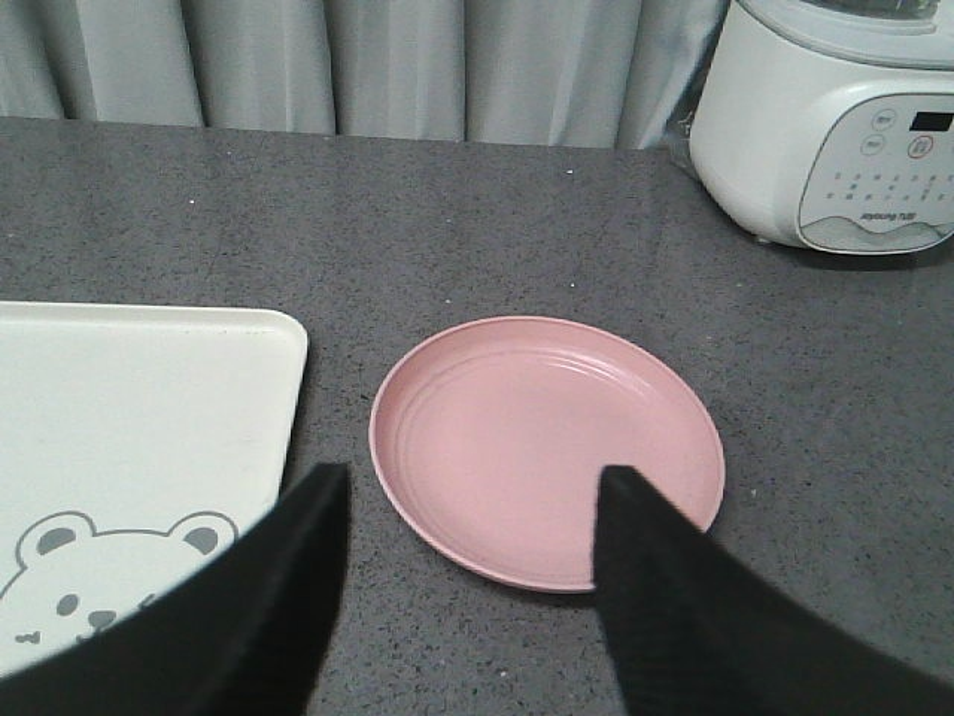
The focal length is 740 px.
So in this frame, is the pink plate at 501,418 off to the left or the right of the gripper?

right

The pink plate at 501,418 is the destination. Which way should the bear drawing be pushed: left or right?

right

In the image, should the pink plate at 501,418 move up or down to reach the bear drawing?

down

